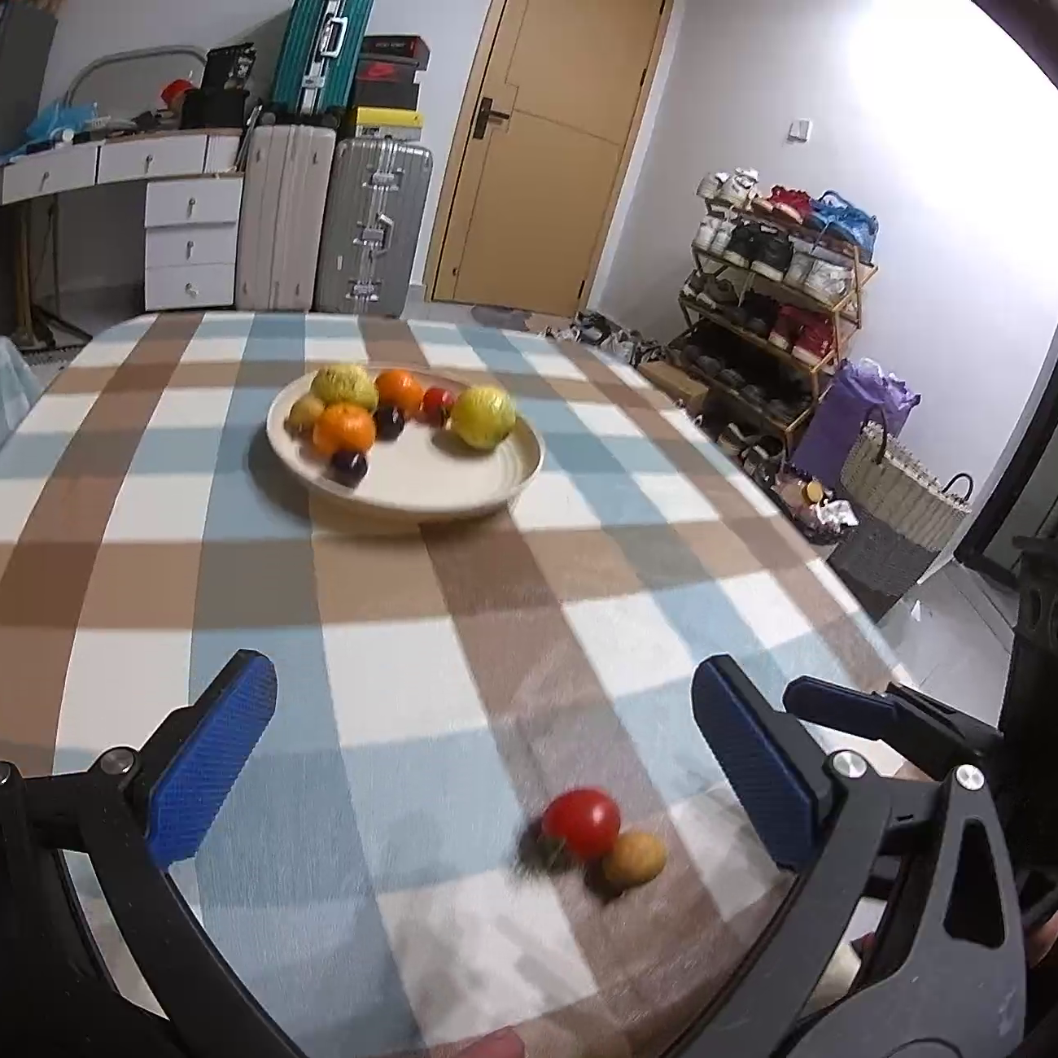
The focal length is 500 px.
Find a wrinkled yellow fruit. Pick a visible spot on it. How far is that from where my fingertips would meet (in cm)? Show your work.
Where the fingertips would meet: pixel (482, 640), depth ≈ 13.1 cm
Wrinkled yellow fruit: pixel (485, 409), depth ≈ 36.1 cm
Forward = object depth - fingertip depth = 36.1 - 13.1 = 23.0 cm
Right of the fingertips ≈ 0.2 cm
Down from the fingertips ≈ -10.8 cm
Straight-line distance = √(forward² + right² + down²) = √(23.0² + 0.2² + (-10.8)²) = 25.4 cm
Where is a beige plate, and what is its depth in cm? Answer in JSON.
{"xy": [426, 475], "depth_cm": 34.7}
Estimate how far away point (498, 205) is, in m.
2.134
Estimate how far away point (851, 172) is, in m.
1.161
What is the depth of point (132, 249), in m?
1.521
